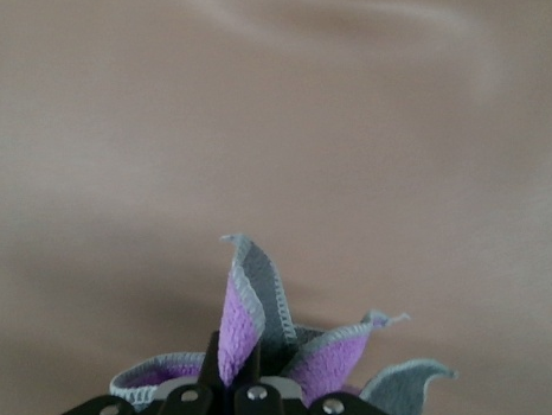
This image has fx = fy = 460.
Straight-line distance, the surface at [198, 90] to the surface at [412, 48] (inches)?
That's roughly 8.5 inches.
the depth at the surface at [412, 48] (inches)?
I'd estimate 17.2 inches.
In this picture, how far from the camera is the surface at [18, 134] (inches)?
I'd estimate 19.7 inches.
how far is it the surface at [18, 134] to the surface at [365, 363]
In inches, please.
roughly 17.3 inches
